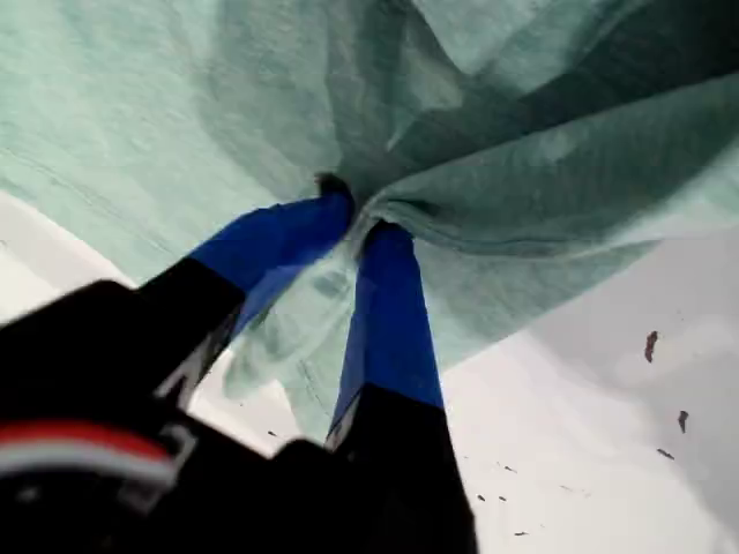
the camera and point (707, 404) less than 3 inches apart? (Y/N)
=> N
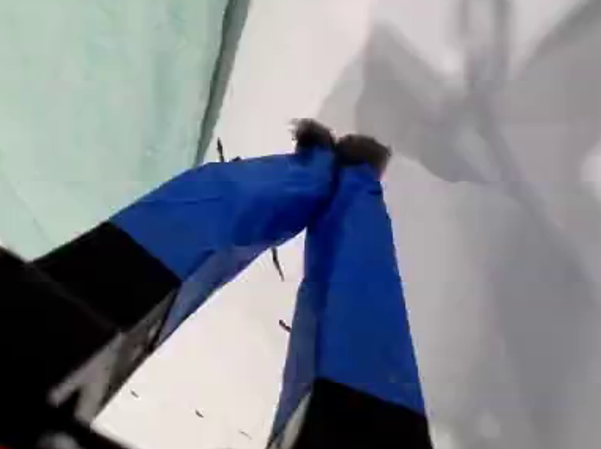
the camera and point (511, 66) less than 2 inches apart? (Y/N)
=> N
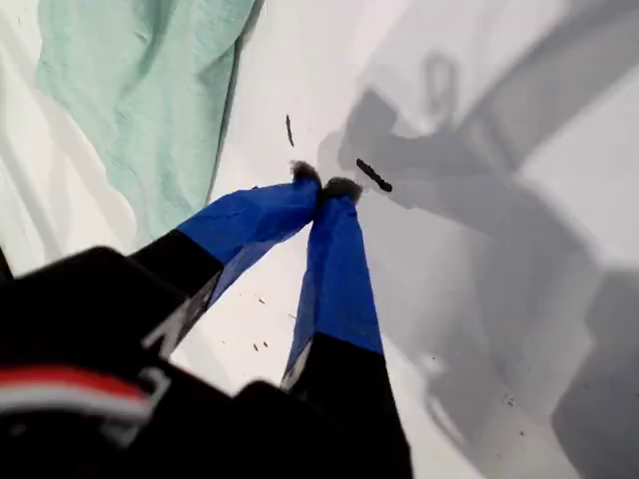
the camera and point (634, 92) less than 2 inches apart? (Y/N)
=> N
